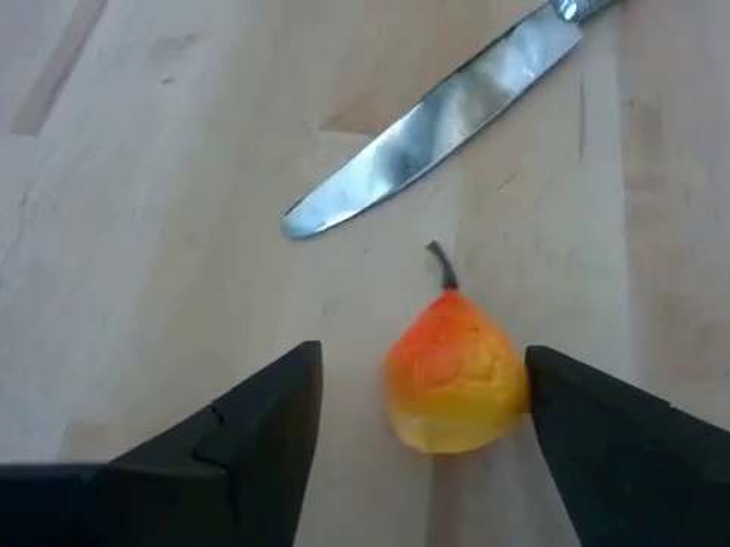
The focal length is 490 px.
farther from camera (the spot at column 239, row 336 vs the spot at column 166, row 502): spot at column 239, row 336
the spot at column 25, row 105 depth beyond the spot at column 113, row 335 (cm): 3
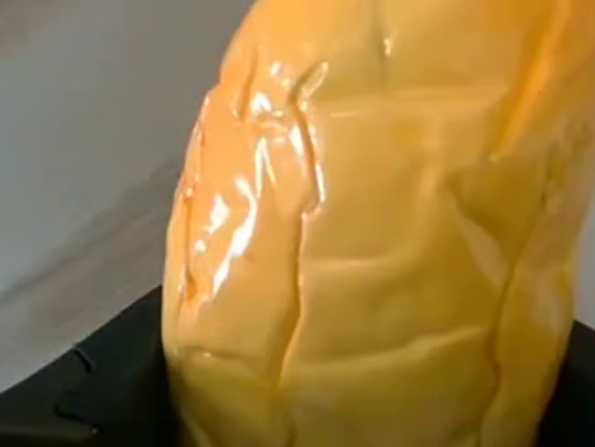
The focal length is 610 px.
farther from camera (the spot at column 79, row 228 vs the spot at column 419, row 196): spot at column 79, row 228
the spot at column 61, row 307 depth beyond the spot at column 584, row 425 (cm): 9
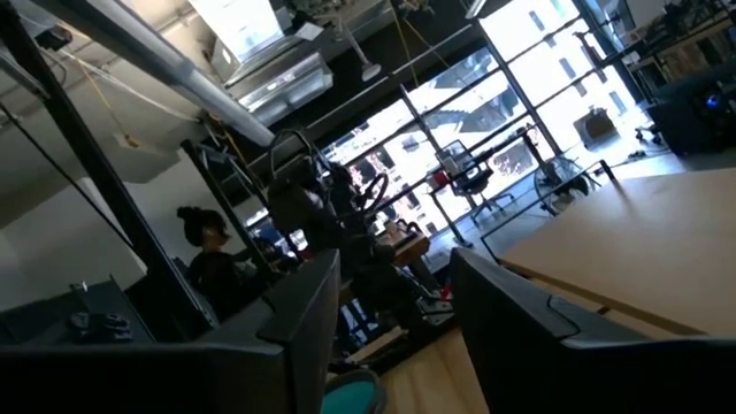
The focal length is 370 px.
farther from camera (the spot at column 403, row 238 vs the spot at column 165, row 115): spot at column 165, row 115
